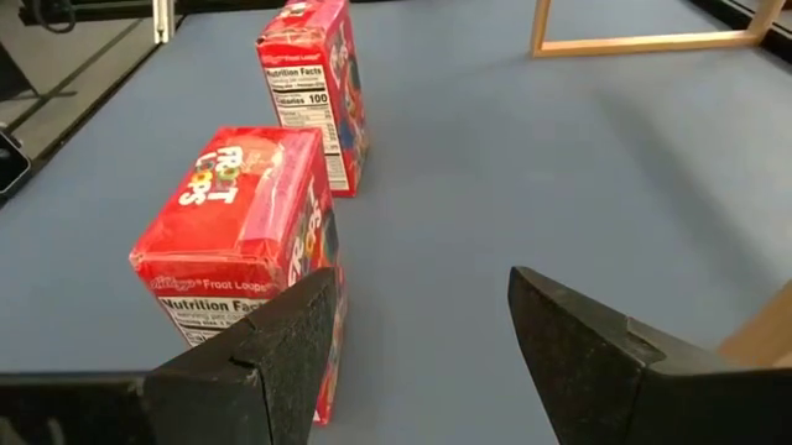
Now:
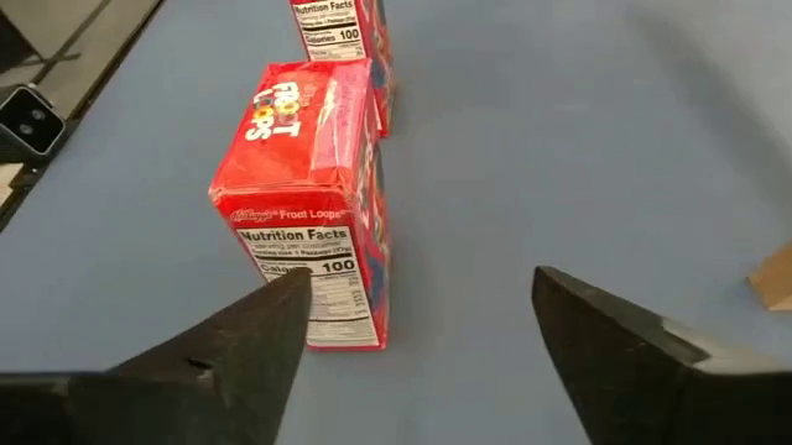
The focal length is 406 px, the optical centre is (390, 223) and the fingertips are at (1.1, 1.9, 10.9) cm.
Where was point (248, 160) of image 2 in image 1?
[176, 225]
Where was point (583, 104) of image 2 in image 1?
[546, 177]
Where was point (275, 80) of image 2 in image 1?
[222, 144]
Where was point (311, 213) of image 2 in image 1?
[235, 284]
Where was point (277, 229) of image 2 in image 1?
[201, 298]
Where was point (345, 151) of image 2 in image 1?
[278, 222]
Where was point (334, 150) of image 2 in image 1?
[266, 220]
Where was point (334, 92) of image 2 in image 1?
[278, 160]
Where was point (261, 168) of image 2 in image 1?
[188, 235]
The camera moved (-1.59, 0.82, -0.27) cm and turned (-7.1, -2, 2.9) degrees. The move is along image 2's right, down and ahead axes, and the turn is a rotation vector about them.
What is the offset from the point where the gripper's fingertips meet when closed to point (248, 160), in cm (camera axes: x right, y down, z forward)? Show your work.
In image 1: (176, 225)
Lens distortion: small
With the camera's turn undone = (176, 225) rotated by (7.1, 2, -2.9) degrees = (192, 185)
Disparity in x = 192 − 248 = -56 px
Pixels from centre = 192 − 390 = -198 px
Depth = (focal length × move right − pixels from centre × move ahead) / disparity = (406 × (-1.59) − (-198) × (-0.27)) / (-56) = (-645.54 − 53.46) / (-56) = -699 / (-56) = 12.5 cm
Right of the camera = (x − centre x) × depth / focal length = (248 − 390) × 12.5 / 406 = -4.4 cm
Down from the camera = (y − centre y) × depth / focal length = (160 − 223) × 12.5 / 406 = -1.9 cm
Offset = (right, down, depth) − fingertips = (-4.4, -1.9, 12.5) − (1.1, 1.9, 10.9) = (-5.5, -3.8, 1.6) cm
Is that point where the fingertips would close? no
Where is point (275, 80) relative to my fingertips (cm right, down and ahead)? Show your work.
In image 1: (222, 144)
Lens distortion: small
With the camera's turn undone = (222, 144) rotated by (7.1, 2, -2.9) degrees = (228, 100)
Disparity in x = 228 − 275 = -47 px
Pixels from centre = 228 − 390 = -162 px
Depth = (focal length × move right − pixels from centre × move ahead) / disparity = (406 × (-1.59) − (-162) × (-0.27)) / (-47) = (-645.54 − 43.74) / (-47) = -689.28 / (-47) = 14.7 cm
Right of the camera = (x − centre x) × depth / focal length = (275 − 390) × 14.7 / 406 = -4.2 cm
Down from the camera = (y − centre y) × depth / focal length = (80 − 223) × 14.7 / 406 = -5.2 cm
Offset = (right, down, depth) − fingertips = (-4.2, -5.2, 14.7) − (1.1, 1.9, 10.9) = (-5.3, -7.1, 3.8) cm
Is that point where the fingertips would close? no
